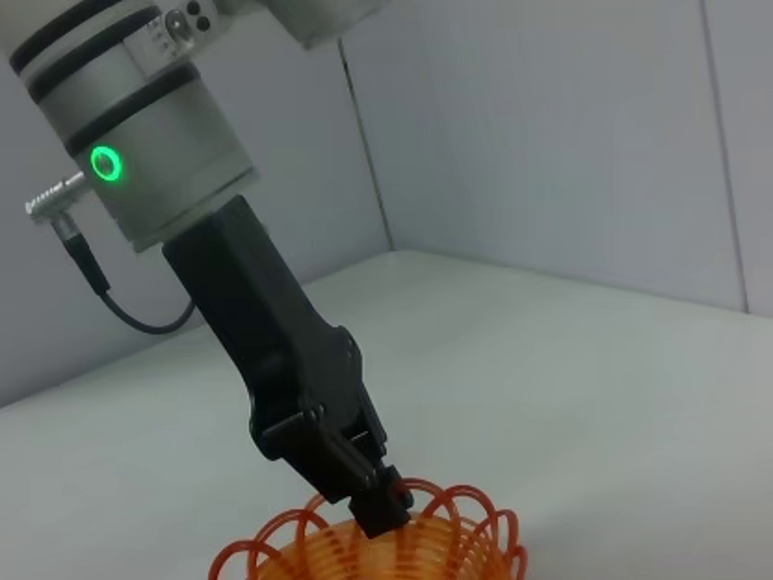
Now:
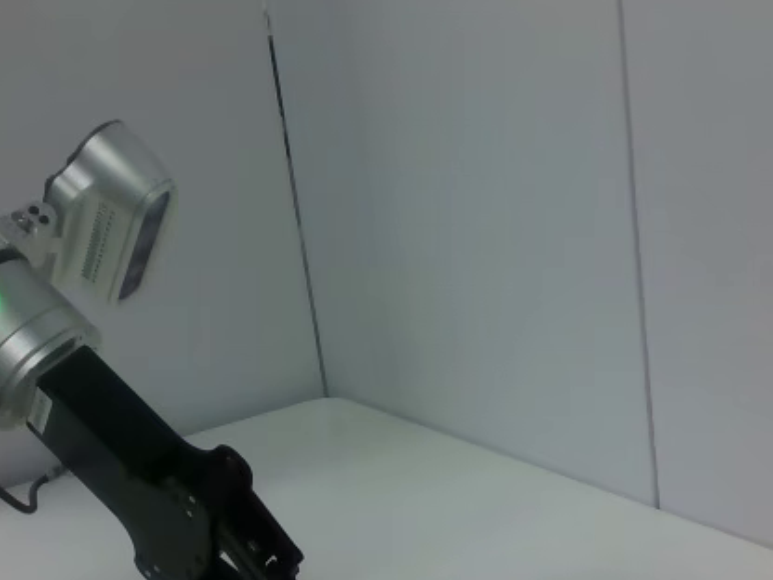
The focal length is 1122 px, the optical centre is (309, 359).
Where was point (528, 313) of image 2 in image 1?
[594, 129]
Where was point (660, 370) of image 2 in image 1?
[738, 167]
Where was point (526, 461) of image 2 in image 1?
[604, 285]
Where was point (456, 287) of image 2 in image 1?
[515, 114]
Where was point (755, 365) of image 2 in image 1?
out of view
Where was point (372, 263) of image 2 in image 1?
[425, 103]
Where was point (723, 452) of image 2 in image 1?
out of view
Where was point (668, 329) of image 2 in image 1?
[743, 122]
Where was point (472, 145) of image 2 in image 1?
out of view
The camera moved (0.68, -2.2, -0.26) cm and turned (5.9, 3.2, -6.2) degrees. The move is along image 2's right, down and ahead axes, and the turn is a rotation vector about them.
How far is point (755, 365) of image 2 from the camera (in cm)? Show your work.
Match in image 1: out of view, so can't triangulate
Depth ≈ 57.8 cm
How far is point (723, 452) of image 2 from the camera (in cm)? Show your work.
Match in image 1: out of view, so can't triangulate
Depth ≈ 61.6 cm
